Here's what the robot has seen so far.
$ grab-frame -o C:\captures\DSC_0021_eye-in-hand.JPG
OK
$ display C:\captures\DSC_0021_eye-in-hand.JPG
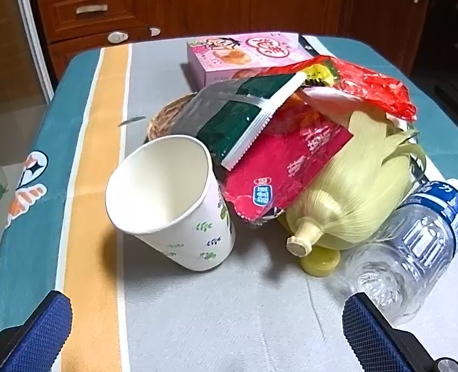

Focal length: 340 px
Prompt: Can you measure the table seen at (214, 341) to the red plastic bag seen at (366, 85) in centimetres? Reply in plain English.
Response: Estimated: 25.3 cm.

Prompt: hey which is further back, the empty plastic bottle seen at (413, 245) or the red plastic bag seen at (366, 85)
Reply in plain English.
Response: The red plastic bag.

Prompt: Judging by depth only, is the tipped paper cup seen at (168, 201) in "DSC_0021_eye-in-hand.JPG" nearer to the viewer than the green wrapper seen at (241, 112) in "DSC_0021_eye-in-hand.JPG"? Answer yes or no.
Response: yes

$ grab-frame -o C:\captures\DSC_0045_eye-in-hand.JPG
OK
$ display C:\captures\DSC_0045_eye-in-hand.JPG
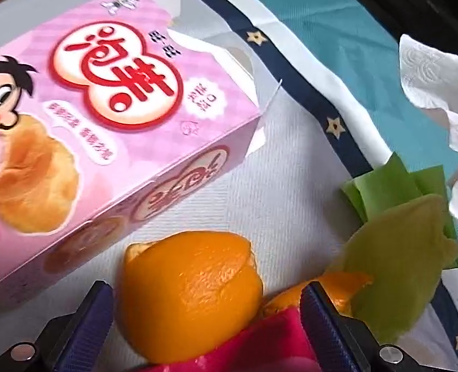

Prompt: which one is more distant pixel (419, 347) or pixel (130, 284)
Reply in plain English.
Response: It would be pixel (419, 347).

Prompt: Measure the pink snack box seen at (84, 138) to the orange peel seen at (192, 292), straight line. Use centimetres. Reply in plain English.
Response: They're about 7.5 cm apart.

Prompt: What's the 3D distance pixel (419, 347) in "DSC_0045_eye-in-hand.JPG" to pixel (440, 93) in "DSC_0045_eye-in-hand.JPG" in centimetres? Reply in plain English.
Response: I'd say 15.2 cm.

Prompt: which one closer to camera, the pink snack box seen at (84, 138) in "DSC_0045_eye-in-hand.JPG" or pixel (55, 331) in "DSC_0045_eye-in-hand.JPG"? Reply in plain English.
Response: Going with pixel (55, 331) in "DSC_0045_eye-in-hand.JPG".

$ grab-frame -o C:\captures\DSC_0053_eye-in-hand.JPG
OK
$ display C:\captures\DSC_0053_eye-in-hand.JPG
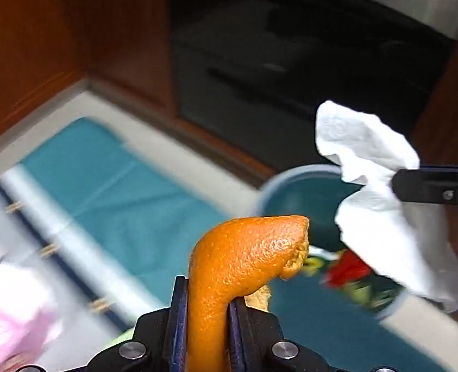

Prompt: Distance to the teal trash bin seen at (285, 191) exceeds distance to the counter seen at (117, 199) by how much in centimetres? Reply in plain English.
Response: 11.0 cm.

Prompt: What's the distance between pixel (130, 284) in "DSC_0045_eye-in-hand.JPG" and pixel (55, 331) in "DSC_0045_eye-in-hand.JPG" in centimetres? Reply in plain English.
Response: I'd say 4.9 cm.

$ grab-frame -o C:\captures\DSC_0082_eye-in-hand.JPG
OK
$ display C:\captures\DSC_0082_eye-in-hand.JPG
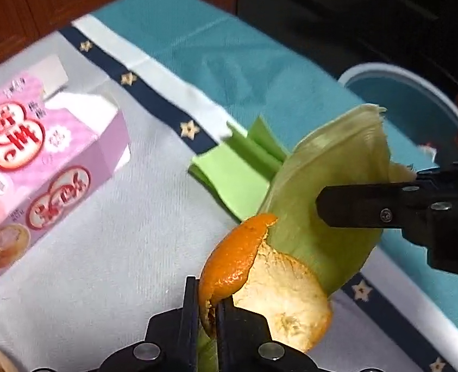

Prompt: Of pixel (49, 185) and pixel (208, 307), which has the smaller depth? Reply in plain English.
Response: It's pixel (208, 307).

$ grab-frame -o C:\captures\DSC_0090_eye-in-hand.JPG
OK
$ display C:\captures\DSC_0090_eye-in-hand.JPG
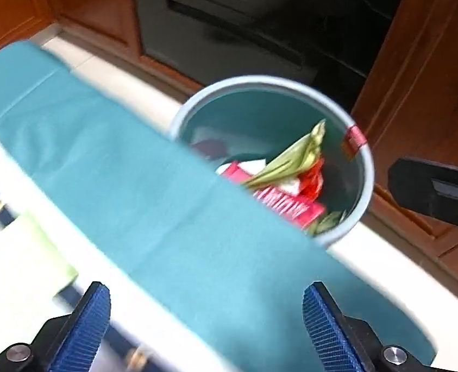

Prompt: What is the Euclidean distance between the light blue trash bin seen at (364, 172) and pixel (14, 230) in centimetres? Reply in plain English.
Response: roughly 35.8 cm

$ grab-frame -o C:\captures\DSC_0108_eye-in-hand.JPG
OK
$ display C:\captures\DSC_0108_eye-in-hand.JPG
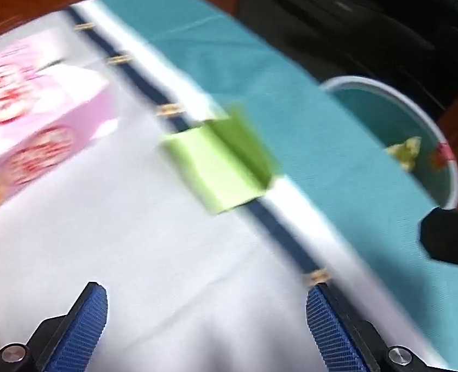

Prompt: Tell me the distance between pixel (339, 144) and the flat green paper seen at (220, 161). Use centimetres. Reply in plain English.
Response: Just about 10.8 cm.

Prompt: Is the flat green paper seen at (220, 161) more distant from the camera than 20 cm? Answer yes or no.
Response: yes

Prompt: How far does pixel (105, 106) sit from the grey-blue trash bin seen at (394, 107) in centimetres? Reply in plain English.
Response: Around 38.7 cm, point to point.

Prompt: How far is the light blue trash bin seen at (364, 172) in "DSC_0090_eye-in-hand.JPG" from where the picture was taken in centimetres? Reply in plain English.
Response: Looks like 36.0 cm.

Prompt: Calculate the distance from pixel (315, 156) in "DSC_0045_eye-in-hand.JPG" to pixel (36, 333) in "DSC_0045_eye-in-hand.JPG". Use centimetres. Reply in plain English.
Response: About 18.7 cm apart.

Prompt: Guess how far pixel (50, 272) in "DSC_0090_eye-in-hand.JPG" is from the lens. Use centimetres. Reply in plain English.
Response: About 21.9 cm.

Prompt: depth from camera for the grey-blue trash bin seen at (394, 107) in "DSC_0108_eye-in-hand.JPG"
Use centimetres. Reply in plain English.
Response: The grey-blue trash bin seen at (394, 107) in "DSC_0108_eye-in-hand.JPG" sits about 42.8 cm away.

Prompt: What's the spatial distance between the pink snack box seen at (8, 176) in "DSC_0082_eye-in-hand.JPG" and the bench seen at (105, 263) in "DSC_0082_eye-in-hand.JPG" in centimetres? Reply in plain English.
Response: That's roughly 9.0 cm.

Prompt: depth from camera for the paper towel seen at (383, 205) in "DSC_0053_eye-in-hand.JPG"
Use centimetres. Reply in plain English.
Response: Looks like 17.3 cm.

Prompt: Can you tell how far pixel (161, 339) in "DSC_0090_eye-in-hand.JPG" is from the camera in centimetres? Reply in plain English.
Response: Estimated at 20.5 cm.

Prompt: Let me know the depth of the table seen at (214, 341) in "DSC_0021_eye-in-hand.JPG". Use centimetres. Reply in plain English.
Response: The table seen at (214, 341) in "DSC_0021_eye-in-hand.JPG" sits about 20.8 cm away.

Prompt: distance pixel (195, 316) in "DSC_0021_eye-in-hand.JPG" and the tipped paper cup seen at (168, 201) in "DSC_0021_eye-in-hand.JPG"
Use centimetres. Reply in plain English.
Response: About 8.3 cm.

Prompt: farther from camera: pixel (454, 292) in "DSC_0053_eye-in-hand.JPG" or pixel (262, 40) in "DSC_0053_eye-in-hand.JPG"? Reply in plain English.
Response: Looks like pixel (262, 40) in "DSC_0053_eye-in-hand.JPG".

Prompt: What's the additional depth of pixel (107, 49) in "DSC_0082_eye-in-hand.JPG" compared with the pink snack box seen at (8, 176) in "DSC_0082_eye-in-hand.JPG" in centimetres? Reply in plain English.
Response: by 13.4 cm

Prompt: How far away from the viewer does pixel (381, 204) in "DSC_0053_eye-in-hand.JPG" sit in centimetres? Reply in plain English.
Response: Close to 17.3 cm.

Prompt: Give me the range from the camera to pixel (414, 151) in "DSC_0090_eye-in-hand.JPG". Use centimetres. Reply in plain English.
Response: 54.9 cm, roughly.

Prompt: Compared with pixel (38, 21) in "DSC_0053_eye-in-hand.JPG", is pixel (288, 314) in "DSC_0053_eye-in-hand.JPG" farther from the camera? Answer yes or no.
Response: no

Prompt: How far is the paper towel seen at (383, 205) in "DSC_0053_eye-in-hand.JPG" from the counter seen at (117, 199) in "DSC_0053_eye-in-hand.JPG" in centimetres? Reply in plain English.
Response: That's roughly 27.8 cm.

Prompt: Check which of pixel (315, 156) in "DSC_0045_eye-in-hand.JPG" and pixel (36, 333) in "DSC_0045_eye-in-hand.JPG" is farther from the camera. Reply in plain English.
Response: Pixel (315, 156) in "DSC_0045_eye-in-hand.JPG" is further.

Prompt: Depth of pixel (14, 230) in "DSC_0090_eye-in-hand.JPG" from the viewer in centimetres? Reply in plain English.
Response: Its depth is about 23.2 cm.

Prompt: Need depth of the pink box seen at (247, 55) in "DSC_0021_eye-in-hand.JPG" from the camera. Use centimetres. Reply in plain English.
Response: 41.1 cm from the camera.

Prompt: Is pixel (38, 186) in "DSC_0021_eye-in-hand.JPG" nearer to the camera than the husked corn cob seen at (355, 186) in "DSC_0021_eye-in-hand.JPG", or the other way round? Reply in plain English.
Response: The husked corn cob seen at (355, 186) in "DSC_0021_eye-in-hand.JPG" sits closer.

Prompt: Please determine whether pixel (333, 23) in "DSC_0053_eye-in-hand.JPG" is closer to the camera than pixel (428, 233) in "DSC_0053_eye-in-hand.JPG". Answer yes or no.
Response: no

